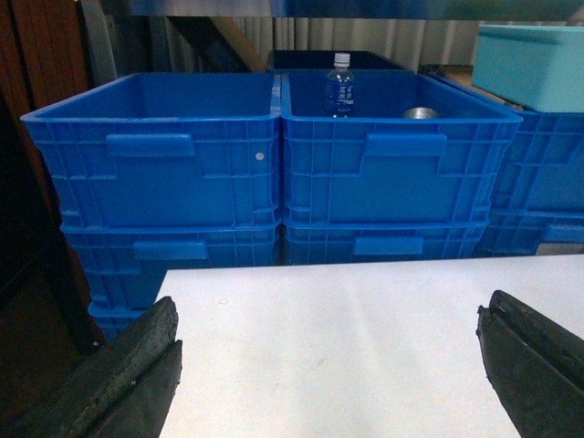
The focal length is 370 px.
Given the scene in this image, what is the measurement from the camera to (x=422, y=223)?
553 mm

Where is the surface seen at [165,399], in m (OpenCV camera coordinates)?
(-0.034, 0.044, 0.094)

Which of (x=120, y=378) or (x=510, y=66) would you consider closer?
(x=120, y=378)

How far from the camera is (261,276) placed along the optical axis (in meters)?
0.53

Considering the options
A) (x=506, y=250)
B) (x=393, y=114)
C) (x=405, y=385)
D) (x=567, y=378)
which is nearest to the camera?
(x=567, y=378)

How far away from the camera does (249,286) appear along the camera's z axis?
509 mm

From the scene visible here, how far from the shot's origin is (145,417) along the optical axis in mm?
87

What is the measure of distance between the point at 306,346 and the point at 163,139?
0.30m

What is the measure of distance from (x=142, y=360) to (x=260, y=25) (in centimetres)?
197.7

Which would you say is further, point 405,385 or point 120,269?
point 120,269

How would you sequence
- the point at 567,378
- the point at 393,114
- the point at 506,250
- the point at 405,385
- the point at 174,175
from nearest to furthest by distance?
the point at 567,378, the point at 405,385, the point at 174,175, the point at 506,250, the point at 393,114

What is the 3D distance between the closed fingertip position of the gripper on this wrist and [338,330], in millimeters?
356

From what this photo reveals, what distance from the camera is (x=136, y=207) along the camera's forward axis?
19.92 inches

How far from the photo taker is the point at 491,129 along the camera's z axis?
482 millimetres

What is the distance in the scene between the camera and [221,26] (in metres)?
1.24

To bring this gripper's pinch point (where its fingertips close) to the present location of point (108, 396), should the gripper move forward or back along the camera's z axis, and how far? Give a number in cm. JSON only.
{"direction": "back", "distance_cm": 2.6}

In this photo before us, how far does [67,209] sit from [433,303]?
51.1cm

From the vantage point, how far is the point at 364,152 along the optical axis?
477mm

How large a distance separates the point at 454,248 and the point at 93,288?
0.57m

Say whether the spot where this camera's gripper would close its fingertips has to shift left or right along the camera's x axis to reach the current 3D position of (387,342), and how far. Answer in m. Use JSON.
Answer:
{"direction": "right", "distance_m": 0.091}

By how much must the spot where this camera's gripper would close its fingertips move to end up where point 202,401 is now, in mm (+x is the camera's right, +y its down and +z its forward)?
(-104, 145, 257)

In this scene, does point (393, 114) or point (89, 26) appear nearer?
point (89, 26)

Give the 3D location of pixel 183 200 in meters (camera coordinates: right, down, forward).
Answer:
(-0.159, -0.038, 0.505)

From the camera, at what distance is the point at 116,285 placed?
0.57m

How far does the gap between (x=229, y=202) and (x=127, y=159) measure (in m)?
0.14

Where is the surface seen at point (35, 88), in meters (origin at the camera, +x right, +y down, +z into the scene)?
(-0.570, -0.301, 0.793)

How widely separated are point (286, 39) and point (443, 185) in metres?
1.61
